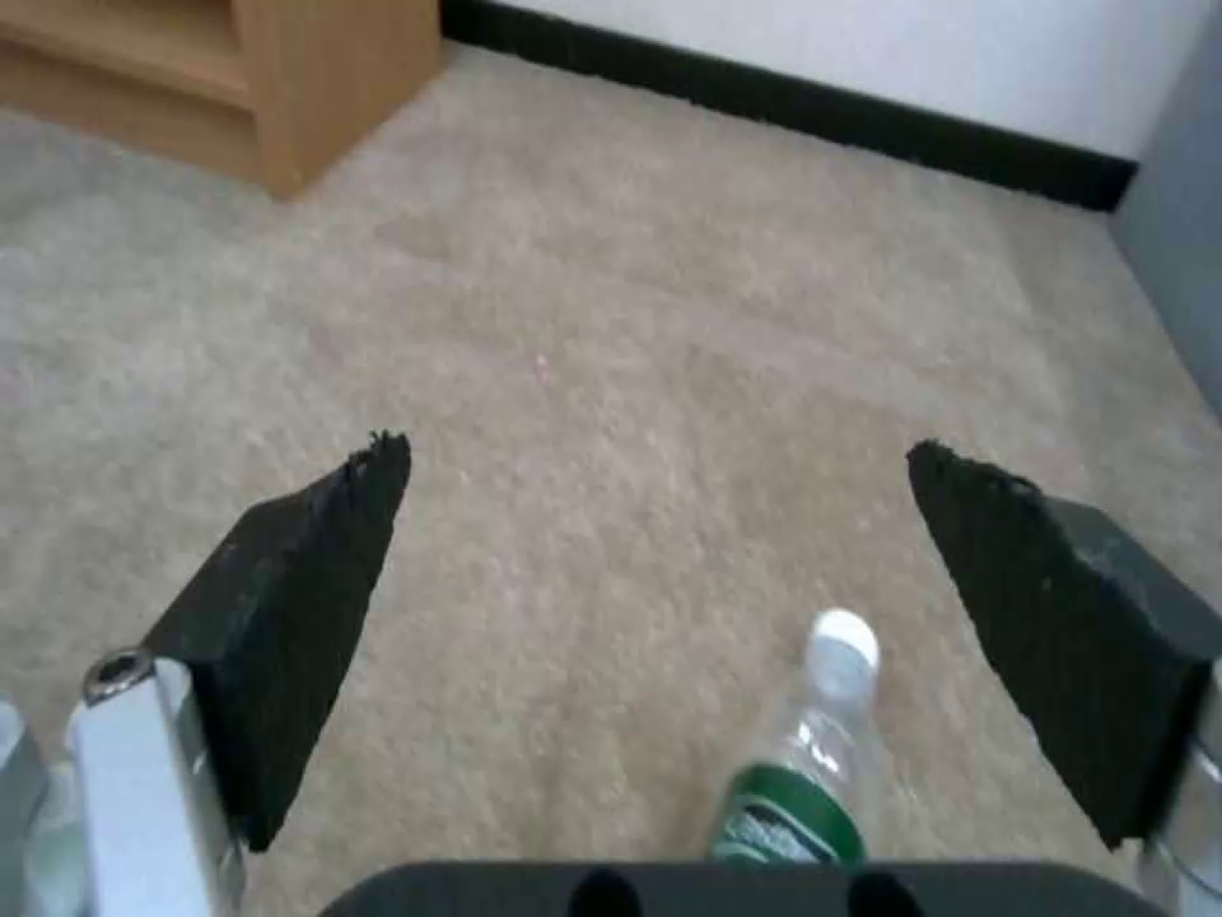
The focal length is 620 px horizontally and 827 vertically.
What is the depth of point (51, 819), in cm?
6.3
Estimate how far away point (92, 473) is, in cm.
35.4
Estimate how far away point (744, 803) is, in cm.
23.1
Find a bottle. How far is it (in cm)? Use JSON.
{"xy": [808, 785], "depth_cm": 23.2}
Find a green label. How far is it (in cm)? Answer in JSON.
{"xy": [778, 817], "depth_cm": 22.2}
